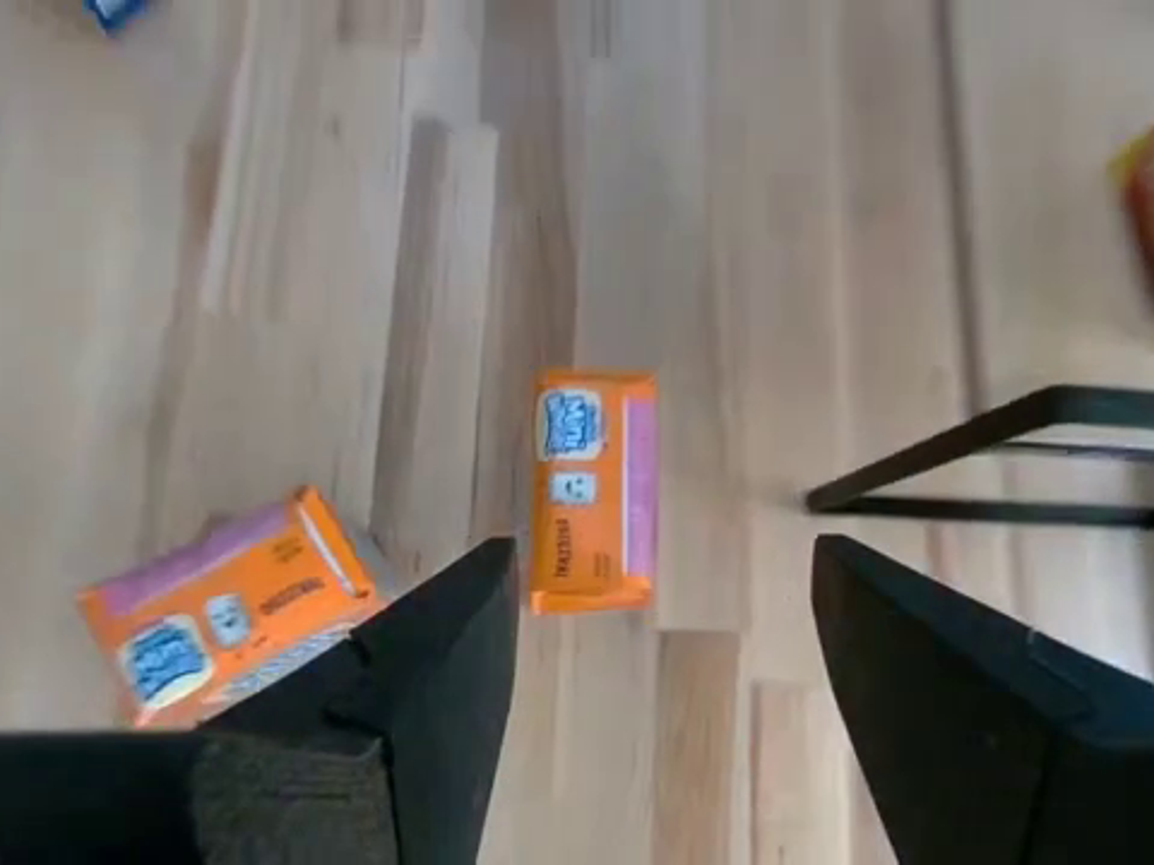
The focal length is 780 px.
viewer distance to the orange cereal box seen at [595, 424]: 24.3 centimeters
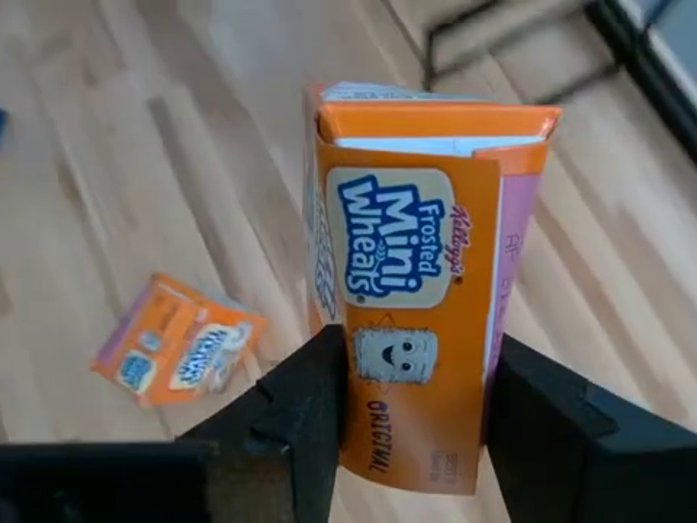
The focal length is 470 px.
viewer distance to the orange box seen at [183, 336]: 28.5 centimeters
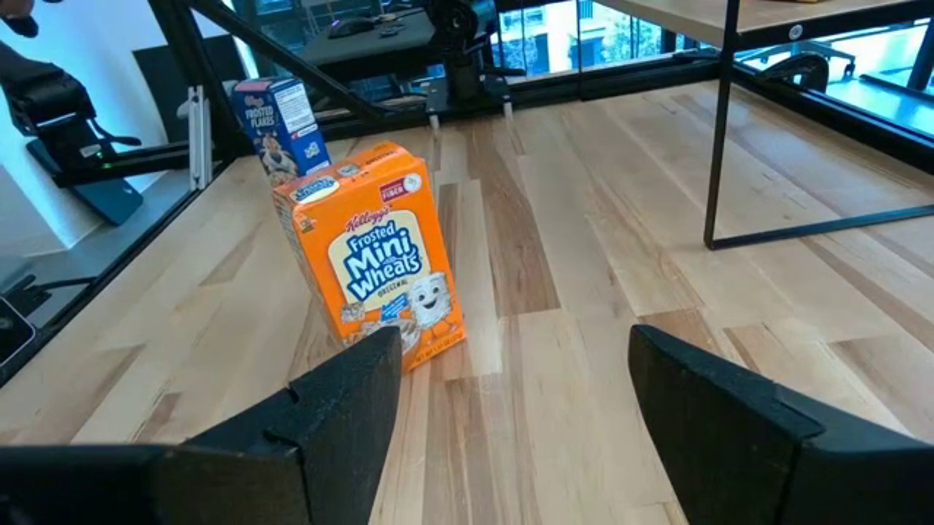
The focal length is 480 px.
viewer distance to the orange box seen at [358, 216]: 23.6 centimeters
